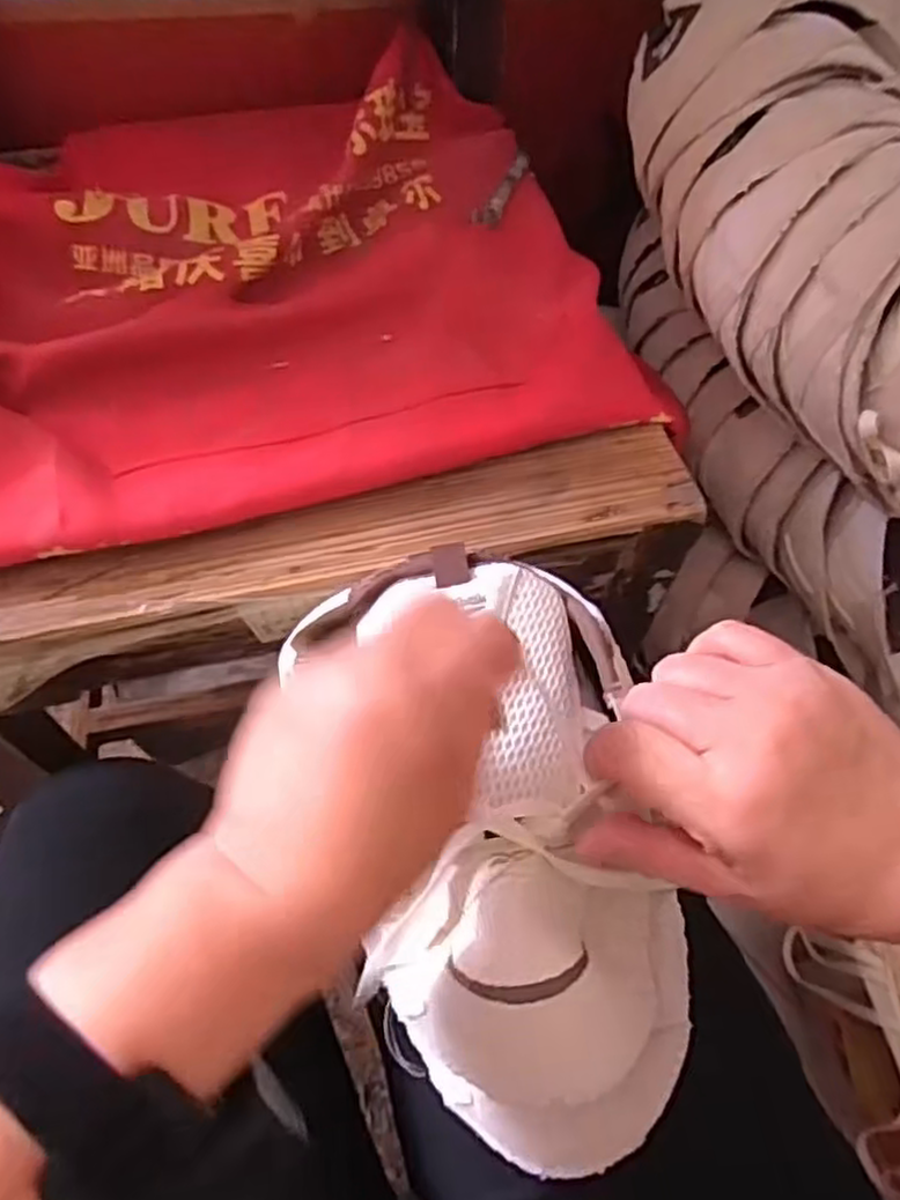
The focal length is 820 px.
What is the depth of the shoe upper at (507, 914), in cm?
33.3
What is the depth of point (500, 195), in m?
0.521
